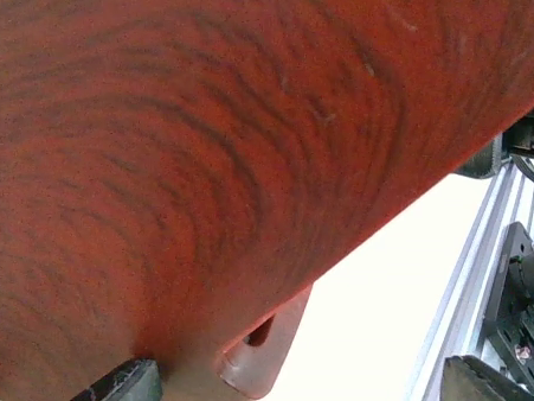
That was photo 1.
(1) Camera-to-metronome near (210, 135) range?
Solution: About 3 inches
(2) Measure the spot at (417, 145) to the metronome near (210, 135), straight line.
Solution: About 1 inch
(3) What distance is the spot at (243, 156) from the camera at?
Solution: About 3 inches
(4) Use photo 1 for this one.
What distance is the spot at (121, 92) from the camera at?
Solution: About 3 inches
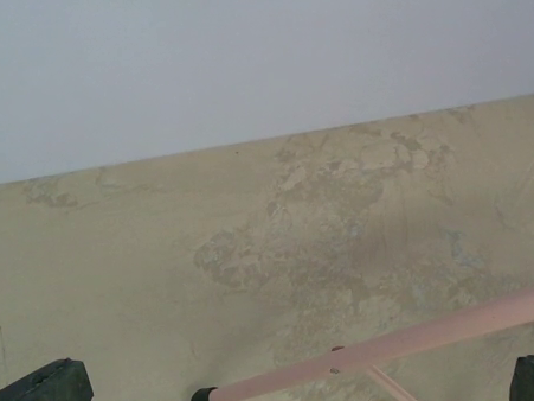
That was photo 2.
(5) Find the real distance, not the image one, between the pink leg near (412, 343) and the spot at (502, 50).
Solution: About 24 inches
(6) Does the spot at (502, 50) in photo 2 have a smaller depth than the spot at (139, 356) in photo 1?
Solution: Nope
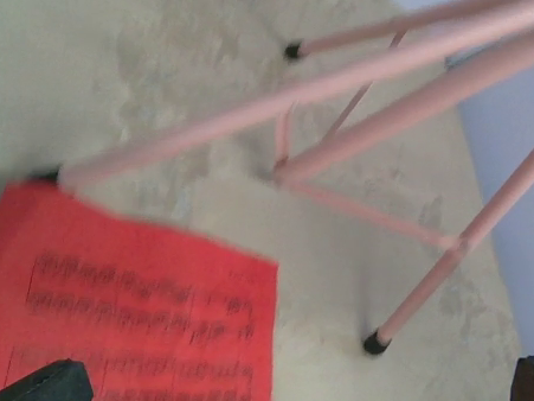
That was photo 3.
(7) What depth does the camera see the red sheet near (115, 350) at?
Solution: About 10 inches
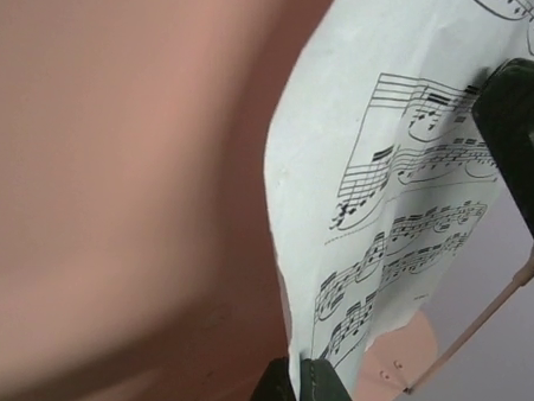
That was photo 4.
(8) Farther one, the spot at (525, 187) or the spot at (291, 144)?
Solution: The spot at (525, 187)
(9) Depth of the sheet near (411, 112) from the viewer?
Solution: About 4 inches
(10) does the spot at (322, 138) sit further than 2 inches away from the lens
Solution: Yep
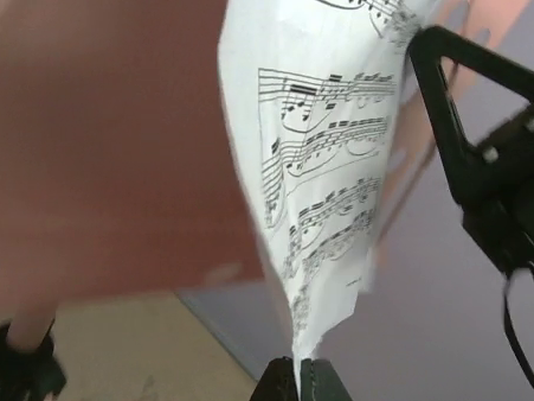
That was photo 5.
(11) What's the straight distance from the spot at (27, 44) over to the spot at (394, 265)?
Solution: About 26 inches
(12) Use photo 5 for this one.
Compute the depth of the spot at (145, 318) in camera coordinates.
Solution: About 30 inches
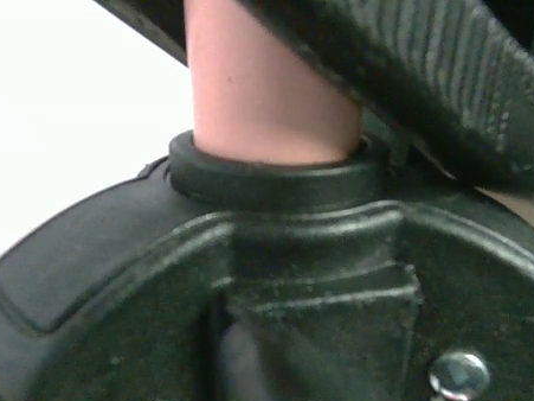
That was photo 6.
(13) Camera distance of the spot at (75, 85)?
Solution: About 21 inches
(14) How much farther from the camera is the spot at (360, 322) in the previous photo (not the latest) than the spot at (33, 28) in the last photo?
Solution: 10 inches
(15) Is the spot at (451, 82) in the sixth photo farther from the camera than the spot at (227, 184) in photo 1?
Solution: Nope
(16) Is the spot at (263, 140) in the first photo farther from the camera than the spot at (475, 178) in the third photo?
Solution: Nope
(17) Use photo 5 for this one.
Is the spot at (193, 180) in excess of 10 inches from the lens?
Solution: Nope
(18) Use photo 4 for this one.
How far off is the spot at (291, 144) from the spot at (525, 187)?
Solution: About 3 inches
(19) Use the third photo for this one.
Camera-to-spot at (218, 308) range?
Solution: About 13 inches
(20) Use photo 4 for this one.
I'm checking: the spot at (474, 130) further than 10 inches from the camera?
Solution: Nope
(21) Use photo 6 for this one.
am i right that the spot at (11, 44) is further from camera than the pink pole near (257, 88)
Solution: Yep
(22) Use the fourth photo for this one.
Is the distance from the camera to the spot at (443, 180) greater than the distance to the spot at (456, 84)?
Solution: Yep
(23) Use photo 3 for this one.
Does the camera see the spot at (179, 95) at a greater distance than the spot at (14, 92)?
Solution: Yep
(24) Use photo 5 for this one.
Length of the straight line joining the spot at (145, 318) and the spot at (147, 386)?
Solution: About 5 inches
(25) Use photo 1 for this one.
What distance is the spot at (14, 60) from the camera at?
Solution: About 3 inches
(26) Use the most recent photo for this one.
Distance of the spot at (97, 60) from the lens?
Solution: About 22 inches
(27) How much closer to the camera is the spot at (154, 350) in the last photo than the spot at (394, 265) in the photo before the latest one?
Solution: 26 inches
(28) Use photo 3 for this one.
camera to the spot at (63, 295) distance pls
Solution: About 10 inches
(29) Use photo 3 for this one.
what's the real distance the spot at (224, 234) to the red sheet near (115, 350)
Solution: About 5 inches
